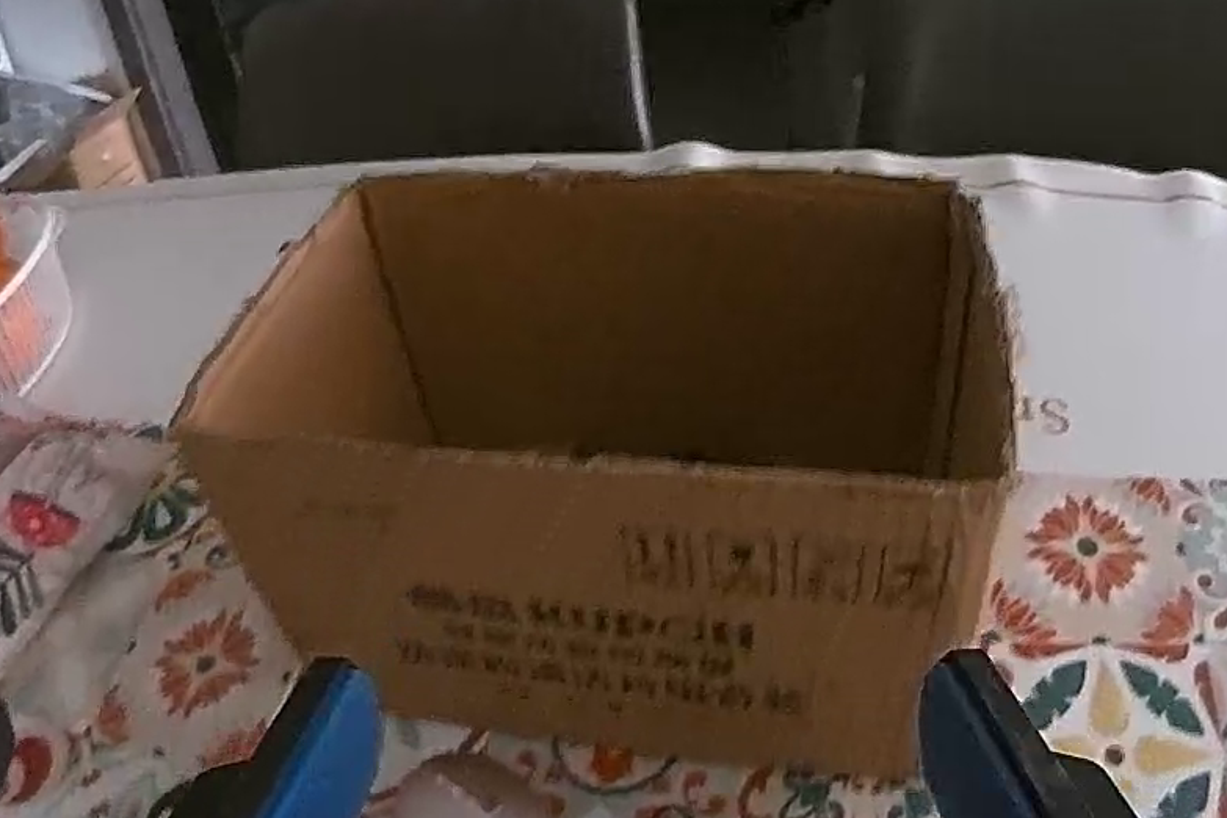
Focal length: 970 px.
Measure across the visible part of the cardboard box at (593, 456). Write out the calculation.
Physical span ≈ 19.7 cm
Edges: (567, 735), (620, 175)
Span in pixels = √((620 − 567)² + (735 − 175)²) = 563 px
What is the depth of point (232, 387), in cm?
28.6
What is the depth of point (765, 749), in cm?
30.7
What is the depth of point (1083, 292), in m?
0.506
